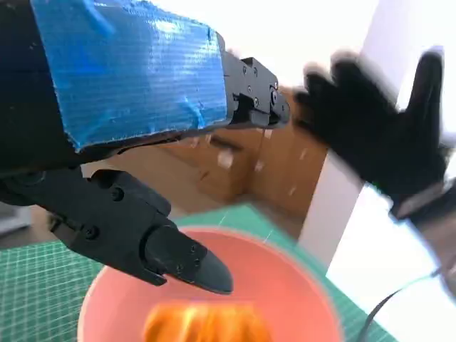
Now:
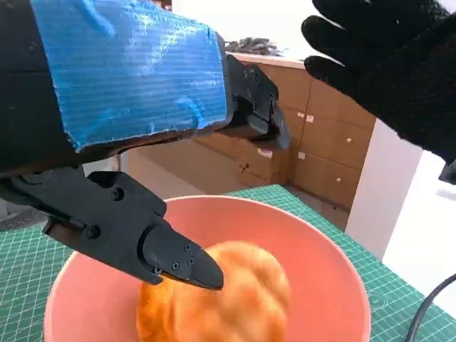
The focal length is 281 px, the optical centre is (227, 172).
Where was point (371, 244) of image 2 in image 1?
[321, 253]
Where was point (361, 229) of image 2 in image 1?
[313, 240]
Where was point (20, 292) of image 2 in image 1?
[18, 318]
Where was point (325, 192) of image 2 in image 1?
[279, 201]
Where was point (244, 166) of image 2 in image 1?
[203, 175]
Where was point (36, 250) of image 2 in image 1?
[26, 273]
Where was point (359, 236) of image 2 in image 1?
[311, 246]
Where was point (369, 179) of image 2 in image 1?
[322, 194]
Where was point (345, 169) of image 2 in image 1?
[300, 179]
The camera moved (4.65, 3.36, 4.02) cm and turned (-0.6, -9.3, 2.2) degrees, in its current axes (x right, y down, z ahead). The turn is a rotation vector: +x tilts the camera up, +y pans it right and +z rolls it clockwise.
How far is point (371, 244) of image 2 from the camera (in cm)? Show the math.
Match in image 1: (321, 253)
Lens distortion: small
Without the rotation = (321, 253) rotated by (0.6, 9.3, -2.2) degrees = (378, 251)
Disparity in x = 378 - 371 = 7 px, too small to triangulate
Depth by eye ≈ 97.6 cm
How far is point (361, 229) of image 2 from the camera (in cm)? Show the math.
Match in image 1: (313, 240)
Lens distortion: small
Without the rotation = (313, 240) rotated by (0.6, 9.3, -2.2) degrees = (368, 237)
Disparity in y = 237 - 229 = 8 px, too small to triangulate
Depth by eye ≈ 100.4 cm
